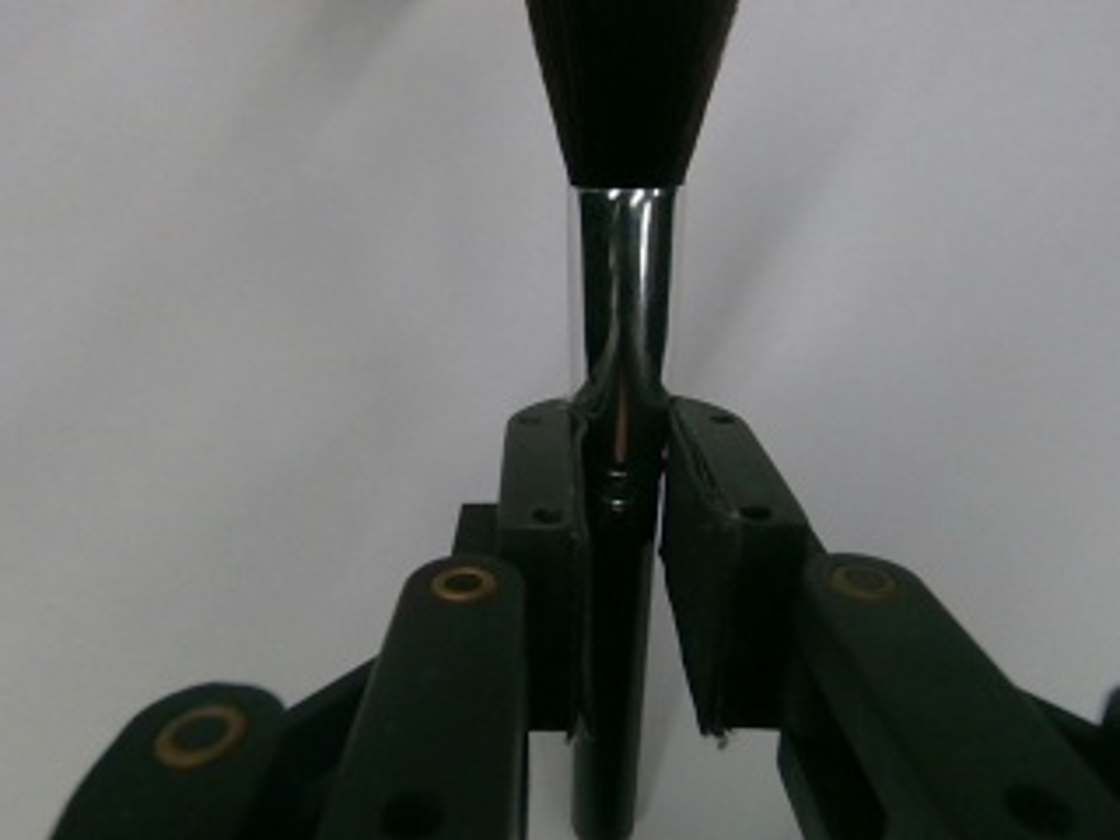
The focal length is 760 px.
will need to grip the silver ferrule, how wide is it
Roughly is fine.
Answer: 1 centimetre.
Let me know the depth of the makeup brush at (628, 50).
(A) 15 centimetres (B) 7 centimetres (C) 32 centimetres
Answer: (B)
